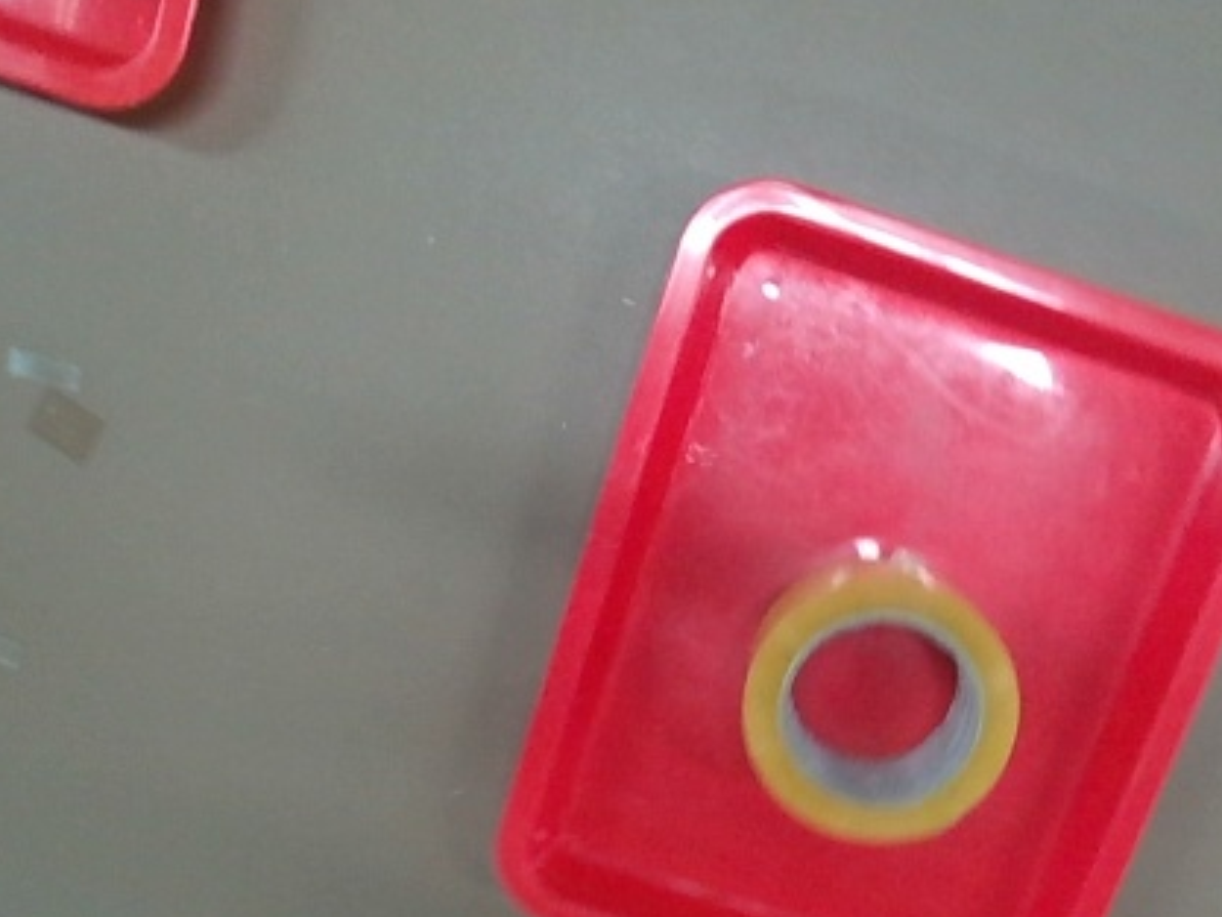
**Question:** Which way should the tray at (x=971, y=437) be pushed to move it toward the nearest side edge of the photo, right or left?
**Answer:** Right.

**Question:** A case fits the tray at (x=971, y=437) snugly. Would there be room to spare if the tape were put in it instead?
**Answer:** Yes.

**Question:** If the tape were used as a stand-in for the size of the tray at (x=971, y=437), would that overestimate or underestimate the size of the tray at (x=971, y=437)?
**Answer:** Underestimate.

